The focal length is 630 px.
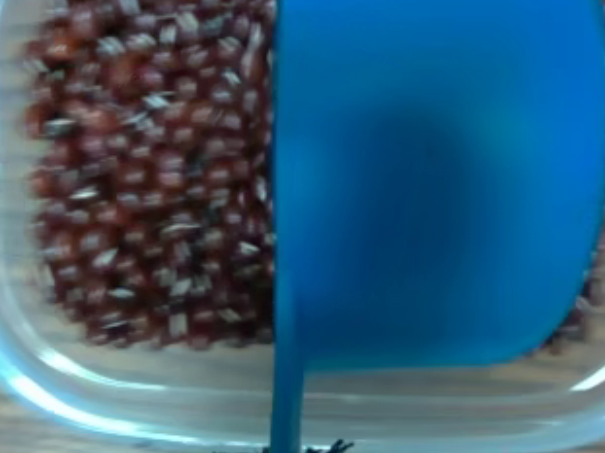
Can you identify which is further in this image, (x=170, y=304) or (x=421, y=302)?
(x=170, y=304)

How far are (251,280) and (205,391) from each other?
45 millimetres

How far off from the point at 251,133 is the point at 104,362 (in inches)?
3.49

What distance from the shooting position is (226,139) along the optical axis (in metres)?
0.177

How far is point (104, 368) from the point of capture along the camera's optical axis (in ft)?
0.658

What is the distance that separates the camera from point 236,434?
20.4 centimetres

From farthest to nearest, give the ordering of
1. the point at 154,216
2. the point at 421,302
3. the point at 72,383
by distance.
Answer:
1. the point at 72,383
2. the point at 154,216
3. the point at 421,302

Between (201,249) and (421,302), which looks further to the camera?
(201,249)

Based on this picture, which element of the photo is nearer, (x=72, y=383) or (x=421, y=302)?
(x=421, y=302)

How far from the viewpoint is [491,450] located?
0.207 m

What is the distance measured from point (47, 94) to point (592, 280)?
0.570 feet

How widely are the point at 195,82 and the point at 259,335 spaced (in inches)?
3.00

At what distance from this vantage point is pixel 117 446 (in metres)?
0.205

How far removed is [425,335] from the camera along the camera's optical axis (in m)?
0.163

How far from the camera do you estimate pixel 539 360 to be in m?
0.202

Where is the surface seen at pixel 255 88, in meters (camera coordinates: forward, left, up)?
(0.175, 0.013, 0.038)

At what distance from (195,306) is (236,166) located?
44mm

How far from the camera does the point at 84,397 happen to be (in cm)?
20.2

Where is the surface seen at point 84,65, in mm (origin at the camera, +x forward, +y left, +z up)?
(178, 61, 45)

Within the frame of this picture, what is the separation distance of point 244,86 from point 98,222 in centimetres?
5.7

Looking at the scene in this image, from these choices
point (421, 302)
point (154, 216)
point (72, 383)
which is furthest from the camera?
point (72, 383)

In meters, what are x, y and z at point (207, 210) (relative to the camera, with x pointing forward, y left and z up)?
(0.180, 0.027, 0.004)

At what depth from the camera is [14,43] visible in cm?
18.6
